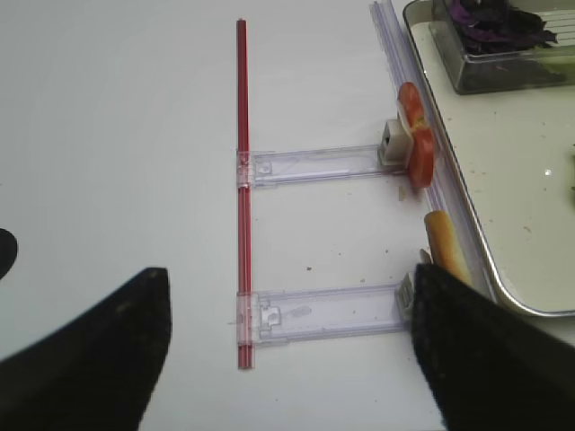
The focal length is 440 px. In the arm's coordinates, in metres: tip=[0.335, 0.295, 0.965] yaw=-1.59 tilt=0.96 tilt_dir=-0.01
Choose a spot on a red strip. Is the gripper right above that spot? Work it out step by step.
Red strip: at (244, 202)
Spot straight below the gripper: (293, 408)
Offset right in the image ≈ -0.040 m
Offset up in the image ≈ 0.166 m
Image right, in the arm's axes = (cos(yaw), sin(yaw)) = (cos(-1.59), sin(-1.59)) = (-0.019, -1.000)
Image up, in the arm's axes = (-sin(yaw), cos(yaw)) = (1.000, -0.019)
Move = offset right · image right + offset up · image up = -0.040 · (-0.019, -1.000) + 0.166 · (1.000, -0.019) = (0.167, 0.037) m
Goal = tip + move = (0.335, 0.295) + (0.167, 0.037) = (0.502, 0.332) m
Distance to move = √(0.167² + 0.037²) = 0.171 m
Lined up (within 0.02 m)? 0.171 ≥ 0.02, so no
